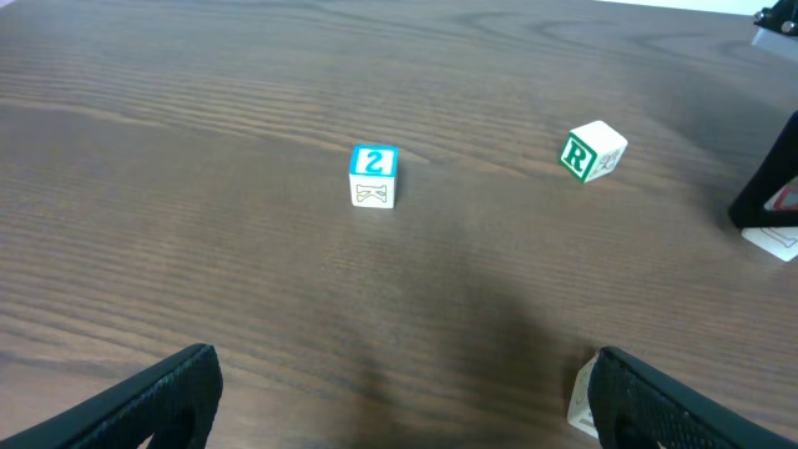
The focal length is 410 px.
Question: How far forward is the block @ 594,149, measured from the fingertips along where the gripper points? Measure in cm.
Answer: 20.5 centimetres

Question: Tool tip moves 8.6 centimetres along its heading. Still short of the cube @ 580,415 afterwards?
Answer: no

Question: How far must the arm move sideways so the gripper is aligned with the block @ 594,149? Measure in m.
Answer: 0.134 metres to the right

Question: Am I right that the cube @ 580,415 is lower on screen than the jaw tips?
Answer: yes

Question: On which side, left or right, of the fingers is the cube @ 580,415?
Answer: right

